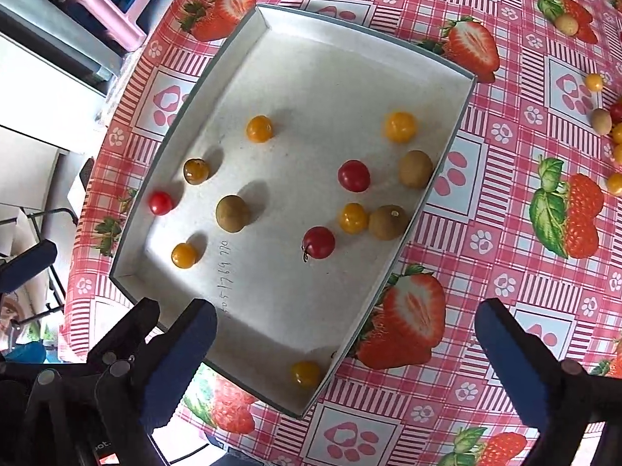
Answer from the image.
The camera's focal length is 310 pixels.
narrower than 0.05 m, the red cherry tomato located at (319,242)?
Yes

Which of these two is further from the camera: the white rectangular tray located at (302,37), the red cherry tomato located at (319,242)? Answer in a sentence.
Between the red cherry tomato located at (319,242) and the white rectangular tray located at (302,37), the one that lies farther from the camera is the white rectangular tray.

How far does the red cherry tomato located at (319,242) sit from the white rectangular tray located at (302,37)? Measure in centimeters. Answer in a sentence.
The red cherry tomato located at (319,242) lies at a distance from the white rectangular tray located at (302,37) of about 19.4 cm.

